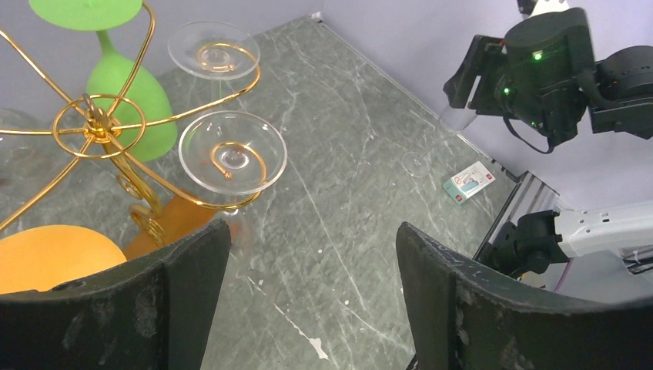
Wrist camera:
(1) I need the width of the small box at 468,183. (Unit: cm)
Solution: 5.5 centimetres
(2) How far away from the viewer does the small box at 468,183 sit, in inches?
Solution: 27.6 inches
